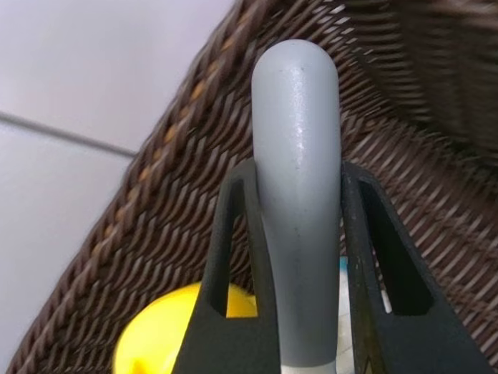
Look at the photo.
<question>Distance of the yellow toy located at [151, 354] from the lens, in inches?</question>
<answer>5.5 inches from the camera.</answer>
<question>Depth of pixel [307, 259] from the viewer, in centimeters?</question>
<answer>It's roughly 15.0 centimeters from the lens.</answer>
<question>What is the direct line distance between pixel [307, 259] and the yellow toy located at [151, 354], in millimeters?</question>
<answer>Best guess: 56 millimeters.</answer>
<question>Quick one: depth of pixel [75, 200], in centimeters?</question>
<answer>About 19.3 centimeters from the camera.</answer>
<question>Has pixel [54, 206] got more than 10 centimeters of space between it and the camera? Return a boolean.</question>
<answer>true</answer>
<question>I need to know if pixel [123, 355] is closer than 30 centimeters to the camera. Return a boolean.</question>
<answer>true</answer>
